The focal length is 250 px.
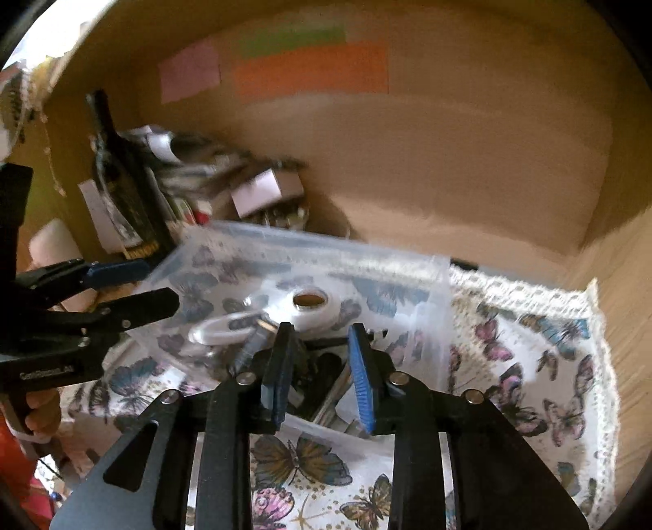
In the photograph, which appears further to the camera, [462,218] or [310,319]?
[462,218]

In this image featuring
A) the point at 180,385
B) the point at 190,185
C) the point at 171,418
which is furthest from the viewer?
the point at 190,185

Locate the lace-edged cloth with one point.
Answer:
[530,367]

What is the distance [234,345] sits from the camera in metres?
0.22

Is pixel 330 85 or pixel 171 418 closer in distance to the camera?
pixel 171 418

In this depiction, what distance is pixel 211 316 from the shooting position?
0.840 ft

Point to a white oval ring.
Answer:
[220, 330]

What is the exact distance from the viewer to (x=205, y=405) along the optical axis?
2.65 inches

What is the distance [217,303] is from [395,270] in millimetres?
209

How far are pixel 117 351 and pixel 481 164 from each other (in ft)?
1.58

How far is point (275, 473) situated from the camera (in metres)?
0.14

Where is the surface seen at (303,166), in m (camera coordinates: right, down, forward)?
(-0.022, -0.143, 0.327)

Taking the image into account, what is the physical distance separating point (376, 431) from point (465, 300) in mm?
234

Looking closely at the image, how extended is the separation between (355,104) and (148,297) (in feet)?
0.93

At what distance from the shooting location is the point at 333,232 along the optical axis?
0.38 m

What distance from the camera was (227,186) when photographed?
0.30 m

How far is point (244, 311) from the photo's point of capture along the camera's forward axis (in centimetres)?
26.0

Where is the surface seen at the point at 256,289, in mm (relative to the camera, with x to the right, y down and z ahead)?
(-72, 22, 284)

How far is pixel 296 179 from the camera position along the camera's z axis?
327 millimetres
